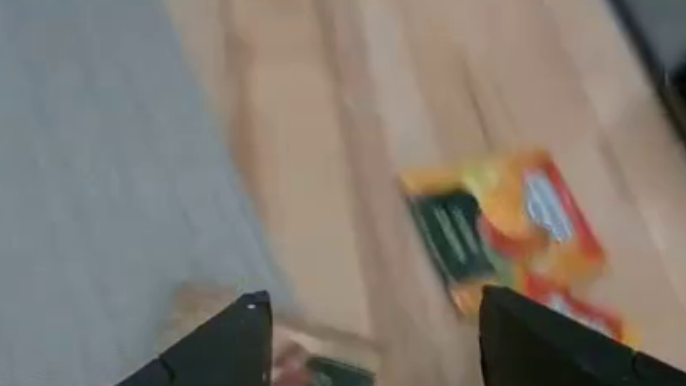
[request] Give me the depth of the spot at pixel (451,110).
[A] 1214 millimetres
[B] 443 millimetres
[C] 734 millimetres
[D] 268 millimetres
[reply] [D]
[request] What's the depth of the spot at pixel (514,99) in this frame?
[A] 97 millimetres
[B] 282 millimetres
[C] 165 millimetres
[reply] [B]
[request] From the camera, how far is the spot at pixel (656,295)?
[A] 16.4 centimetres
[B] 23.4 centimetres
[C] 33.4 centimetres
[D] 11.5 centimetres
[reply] [B]
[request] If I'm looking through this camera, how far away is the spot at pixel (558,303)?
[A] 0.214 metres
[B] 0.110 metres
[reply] [A]
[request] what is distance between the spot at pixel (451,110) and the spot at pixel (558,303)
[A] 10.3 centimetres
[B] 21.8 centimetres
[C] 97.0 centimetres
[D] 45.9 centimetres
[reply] [A]
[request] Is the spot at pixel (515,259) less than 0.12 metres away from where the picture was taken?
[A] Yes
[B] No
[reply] [B]
